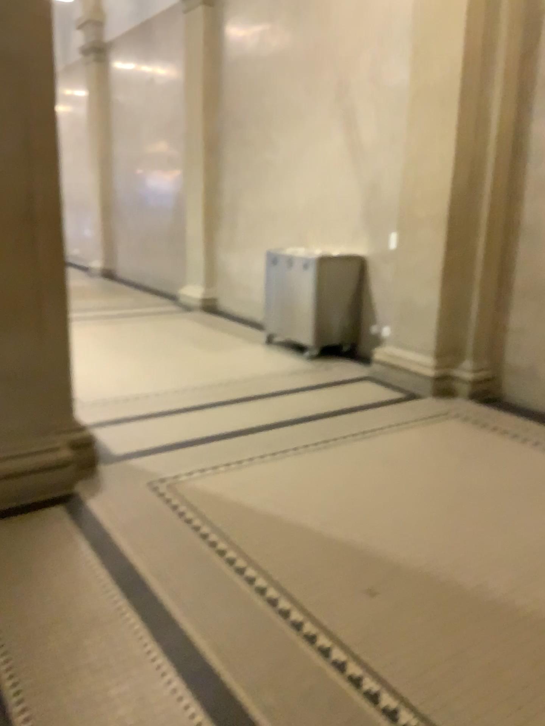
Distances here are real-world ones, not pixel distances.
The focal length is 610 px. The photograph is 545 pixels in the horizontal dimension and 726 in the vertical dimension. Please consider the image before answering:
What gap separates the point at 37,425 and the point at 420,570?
1.99 metres

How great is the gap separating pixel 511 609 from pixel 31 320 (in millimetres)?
2498

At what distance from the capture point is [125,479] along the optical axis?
3311mm

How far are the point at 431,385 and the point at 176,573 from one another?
117 inches

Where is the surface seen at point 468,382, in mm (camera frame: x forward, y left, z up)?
(4762, -1527, -216)

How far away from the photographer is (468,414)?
4.40 m

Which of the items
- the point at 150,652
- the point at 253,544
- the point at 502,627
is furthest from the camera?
the point at 253,544

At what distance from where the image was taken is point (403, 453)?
3.71m

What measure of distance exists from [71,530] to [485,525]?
192cm

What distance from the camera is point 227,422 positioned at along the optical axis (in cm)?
418

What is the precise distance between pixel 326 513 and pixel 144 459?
3.87 feet

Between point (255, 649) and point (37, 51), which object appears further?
point (37, 51)

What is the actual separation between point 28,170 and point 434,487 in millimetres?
2620

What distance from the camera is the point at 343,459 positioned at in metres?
3.62

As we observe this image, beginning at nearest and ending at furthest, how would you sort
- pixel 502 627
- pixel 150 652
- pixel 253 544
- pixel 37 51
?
pixel 150 652, pixel 502 627, pixel 253 544, pixel 37 51

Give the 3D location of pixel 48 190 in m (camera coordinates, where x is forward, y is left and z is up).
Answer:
(3.12, 1.13, 0.84)

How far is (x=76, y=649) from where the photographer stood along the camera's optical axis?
6.74ft

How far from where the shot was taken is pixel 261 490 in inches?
126

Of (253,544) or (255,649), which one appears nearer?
(255,649)

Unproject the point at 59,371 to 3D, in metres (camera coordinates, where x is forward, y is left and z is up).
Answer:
(3.19, 1.10, -0.09)

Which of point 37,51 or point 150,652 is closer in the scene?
point 150,652

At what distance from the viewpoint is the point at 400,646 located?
208 centimetres

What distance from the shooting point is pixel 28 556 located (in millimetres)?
2598
